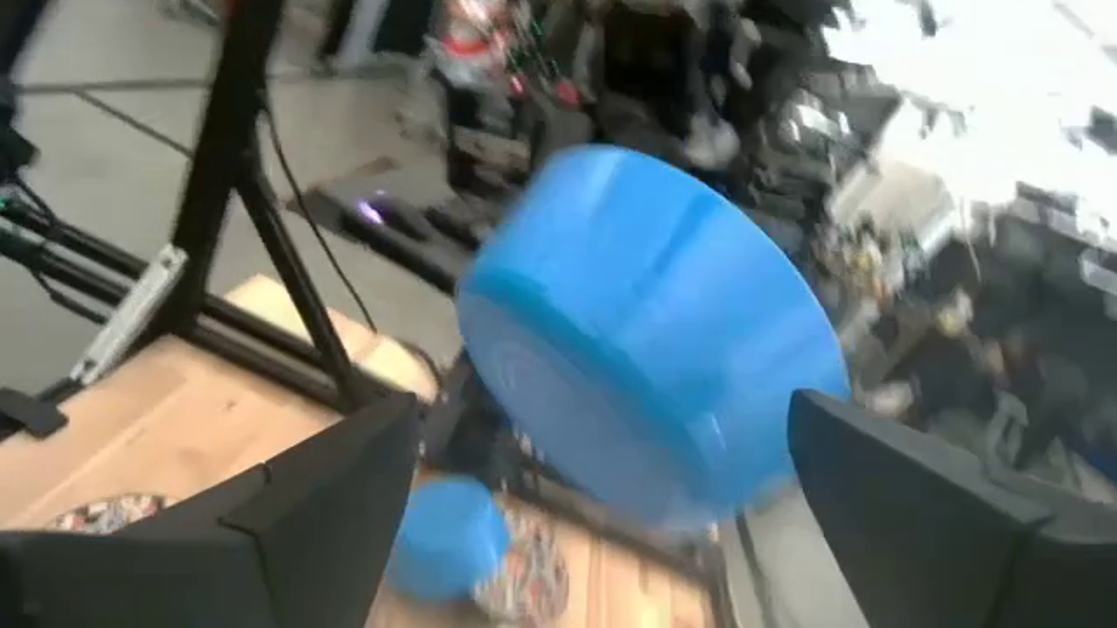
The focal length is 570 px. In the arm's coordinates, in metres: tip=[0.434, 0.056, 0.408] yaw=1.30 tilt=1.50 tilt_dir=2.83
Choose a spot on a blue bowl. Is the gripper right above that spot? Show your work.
Blue bowl: pixel (650, 337)
Where the gripper would land: below the image
Offset right in the image: about 0.008 m
Offset up in the image: about 0.023 m
Image right, in the arm's axes = (cos(yaw), sin(yaw)) = (cos(1.30), sin(1.30)) = (0.267, 0.964)
Image up, in the arm's axes = (-sin(yaw), cos(yaw)) = (-0.964, 0.267)
Move = offset right * image right + offset up * image up = 0.008 * (0.267, 0.964) + 0.023 * (-0.964, 0.267) = (-0.020, 0.014) m
New position = tip + move = (0.434, 0.056) + (-0.020, 0.014) = (0.414, 0.070) m
Length of the move = sqrt((-0.020)^2 + 0.014^2) = 0.024 m
Lined up (within 0.02 m)? 0.024 >= 0.02, so no
